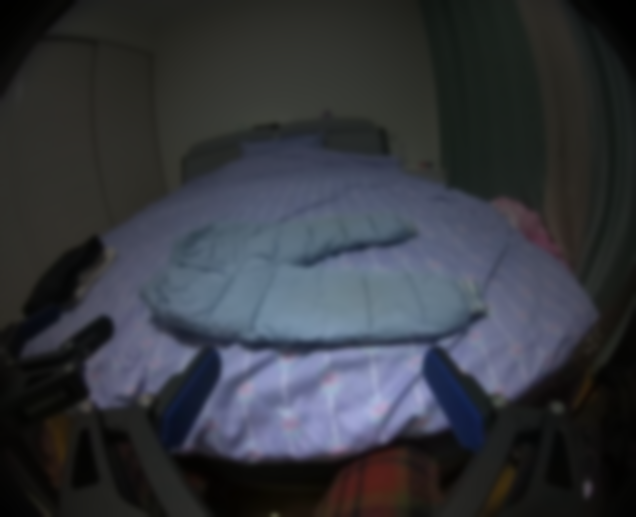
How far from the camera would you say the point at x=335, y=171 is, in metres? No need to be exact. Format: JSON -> {"value_m": 1.3}
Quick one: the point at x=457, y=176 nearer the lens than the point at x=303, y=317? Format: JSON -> {"value": false}
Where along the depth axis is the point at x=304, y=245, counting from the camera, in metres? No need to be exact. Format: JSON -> {"value_m": 0.4}
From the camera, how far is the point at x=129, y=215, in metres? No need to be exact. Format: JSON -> {"value_m": 1.6}
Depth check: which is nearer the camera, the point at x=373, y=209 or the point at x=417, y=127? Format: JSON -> {"value": "point at x=373, y=209"}
